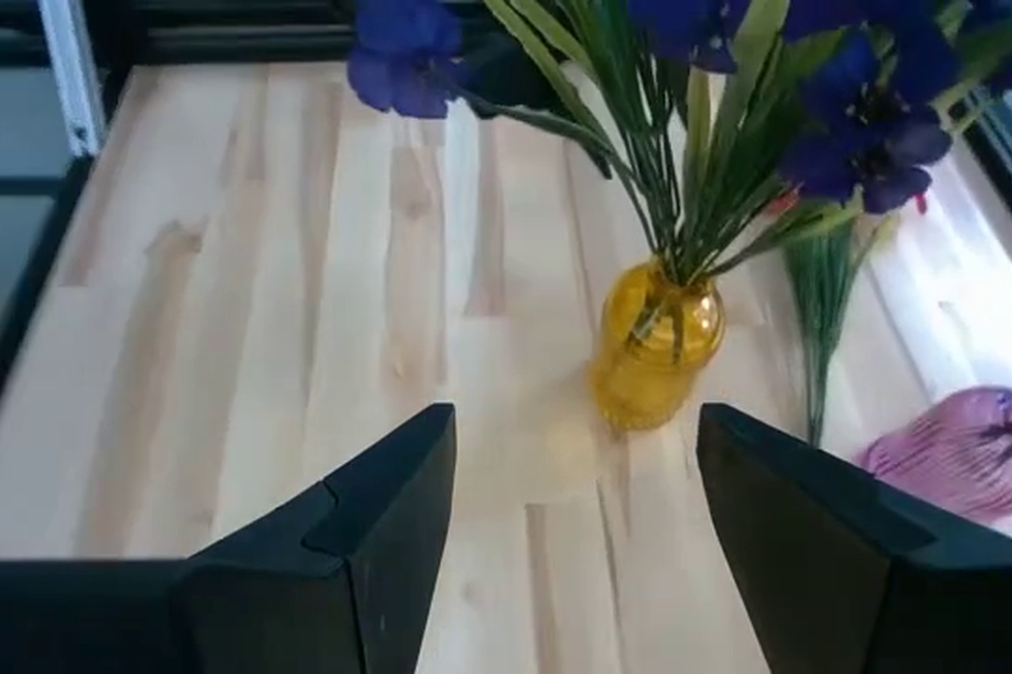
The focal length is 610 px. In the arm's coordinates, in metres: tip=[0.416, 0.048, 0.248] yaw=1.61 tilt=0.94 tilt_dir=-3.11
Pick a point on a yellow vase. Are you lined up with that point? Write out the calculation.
Yellow vase: pixel (664, 319)
Spot straight below the gripper: (549, 630)
Gap right in the image ≈ 0.054 m
Gap up in the image ≈ 0.126 m
Image right, in the arm's axes = (cos(yaw), sin(yaw)) = (cos(1.61), sin(1.61)) = (-0.039, 0.999)
Image up, in the arm's axes = (-sin(yaw), cos(yaw)) = (-0.999, -0.039)
Move = gap right * image right + gap up * image up = 0.054 * (-0.039, 0.999) + 0.126 * (-0.999, -0.039) = (-0.128, 0.049) m
New position = tip + move = (0.416, 0.048) + (-0.128, 0.049) = (0.288, 0.097) m
Distance to move = sqrt((-0.128)^2 + 0.049^2) = 0.137 m
Lined up (within 0.02 m)? 0.137 >= 0.02, so no
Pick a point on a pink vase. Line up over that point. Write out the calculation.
Pink vase: pixel (947, 459)
Spot straight below the gripper: (549, 630)
Gap right in the image ≈ 0.193 m
Gap up in the image ≈ 0.066 m
Image right, in the arm's axes = (cos(yaw), sin(yaw)) = (cos(1.61), sin(1.61)) = (-0.039, 0.999)
Image up, in the arm's axes = (-sin(yaw), cos(yaw)) = (-0.999, -0.039)
Move = gap right * image right + gap up * image up = 0.193 * (-0.039, 0.999) + 0.066 * (-0.999, -0.039) = (-0.073, 0.190) m
New position = tip + move = (0.416, 0.048) + (-0.073, 0.190) = (0.343, 0.238) m
Distance to move = sqrt((-0.073)^2 + 0.190^2) = 0.204 m
Already lined up (within 0.02 m)? 0.204 >= 0.02, so no
